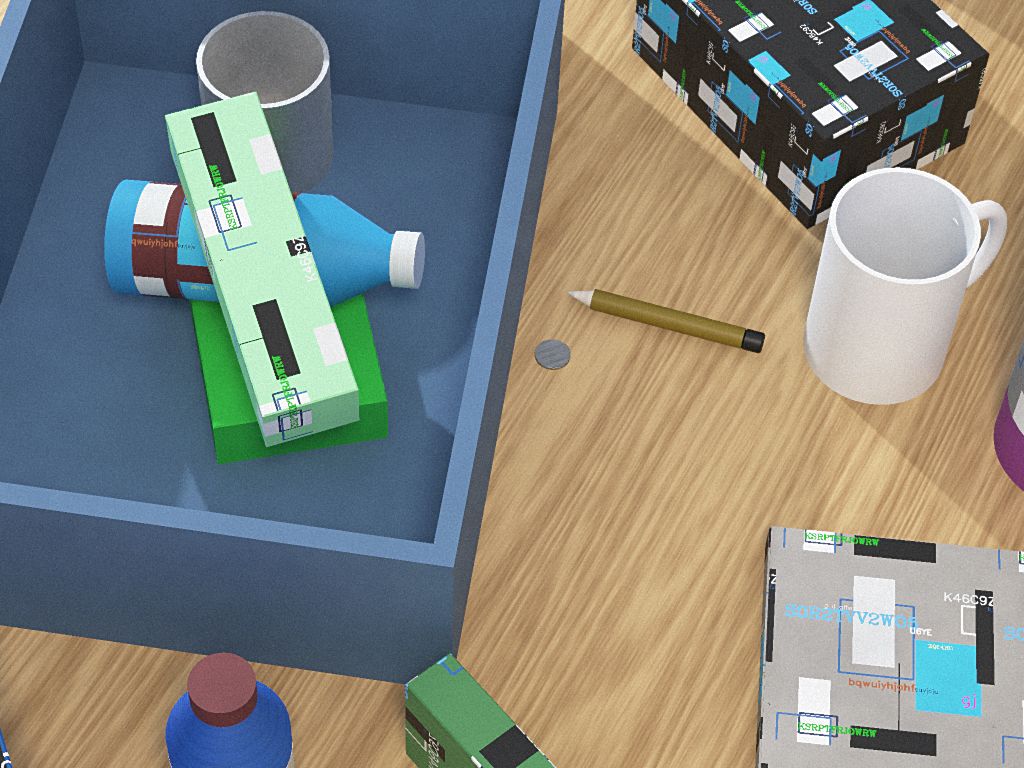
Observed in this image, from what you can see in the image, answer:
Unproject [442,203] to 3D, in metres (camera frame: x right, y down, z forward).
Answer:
(-0.041, -0.105, 1.402)

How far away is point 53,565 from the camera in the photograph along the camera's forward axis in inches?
46.23

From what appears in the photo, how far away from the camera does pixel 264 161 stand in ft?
4.04

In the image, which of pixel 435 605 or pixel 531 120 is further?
pixel 531 120

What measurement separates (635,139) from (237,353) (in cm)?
33.5

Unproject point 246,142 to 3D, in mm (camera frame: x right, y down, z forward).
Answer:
(-137, -124, 1236)

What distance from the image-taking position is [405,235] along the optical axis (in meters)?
1.27

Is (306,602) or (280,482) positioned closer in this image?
(306,602)

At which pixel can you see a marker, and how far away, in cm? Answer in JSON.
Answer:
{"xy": [672, 319], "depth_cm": 134.7}

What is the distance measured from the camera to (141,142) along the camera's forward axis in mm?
1422

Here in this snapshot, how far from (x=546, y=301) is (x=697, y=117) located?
17.0cm

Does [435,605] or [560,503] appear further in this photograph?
[560,503]

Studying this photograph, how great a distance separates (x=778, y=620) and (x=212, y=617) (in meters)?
0.29

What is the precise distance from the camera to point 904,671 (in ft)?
3.97

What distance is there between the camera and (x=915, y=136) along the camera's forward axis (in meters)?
1.40

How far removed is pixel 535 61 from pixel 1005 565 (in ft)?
1.21

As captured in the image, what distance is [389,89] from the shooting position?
1439 mm

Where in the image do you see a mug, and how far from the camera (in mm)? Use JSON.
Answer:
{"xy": [277, 74], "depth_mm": 1415}

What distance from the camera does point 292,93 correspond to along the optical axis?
1.43m
